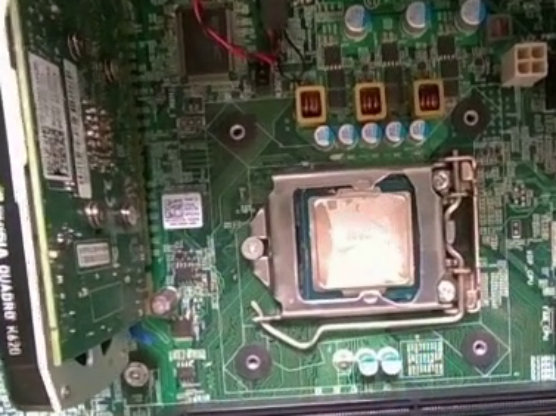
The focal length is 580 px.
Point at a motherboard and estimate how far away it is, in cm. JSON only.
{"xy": [297, 157], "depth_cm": 18.6}
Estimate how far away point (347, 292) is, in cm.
18.6
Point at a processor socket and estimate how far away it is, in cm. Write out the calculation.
Pixel: (356, 241)
Endpoints: (243, 241), (476, 235)
Span in the image = sqrt((476 - 243)^2 + (241 - 235)^2) = 233 px
True span: about 7.5 cm
Depth = focal length * true span / span in the image = 580 * 7.5 / 233 = 18.7 cm
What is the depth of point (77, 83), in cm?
13.9
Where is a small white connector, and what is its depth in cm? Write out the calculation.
Pixel: (527, 58)
Endpoints: (502, 64), (547, 64)
Span in the image = 547 - 502 = 45 px
True span: about 1.3 cm
Depth = focal length * true span / span in the image = 580 * 1.3 / 45 = 16.8 cm
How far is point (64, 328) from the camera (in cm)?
12.3
